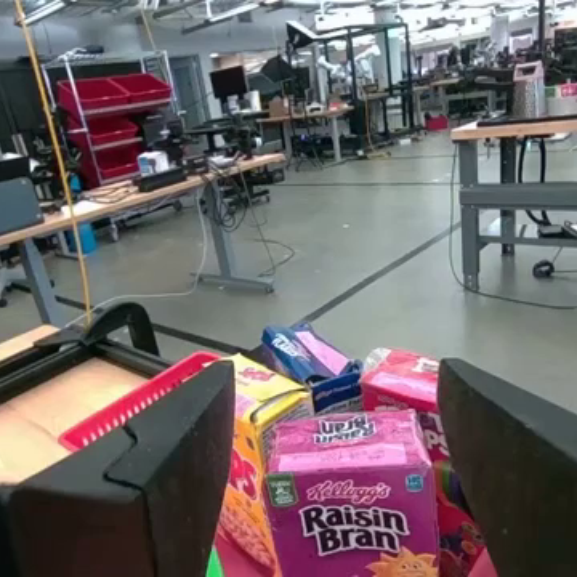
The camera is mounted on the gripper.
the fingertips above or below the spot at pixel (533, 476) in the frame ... above
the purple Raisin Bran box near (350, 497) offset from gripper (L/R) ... right: 1.8 centimetres
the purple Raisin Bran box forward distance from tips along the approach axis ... 8.2 centimetres
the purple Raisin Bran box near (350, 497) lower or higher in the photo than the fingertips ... lower
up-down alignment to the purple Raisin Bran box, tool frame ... down: 10.6 centimetres
